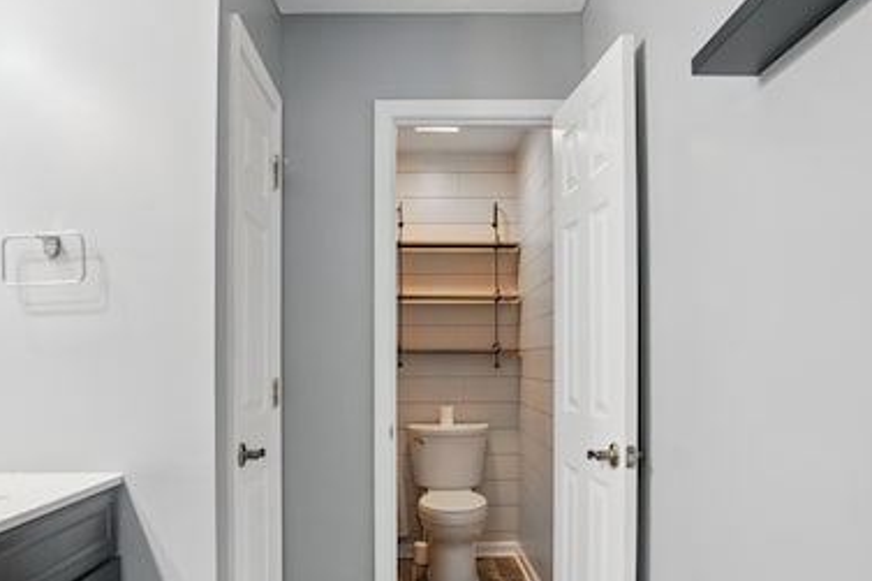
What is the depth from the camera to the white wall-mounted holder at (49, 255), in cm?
177.5
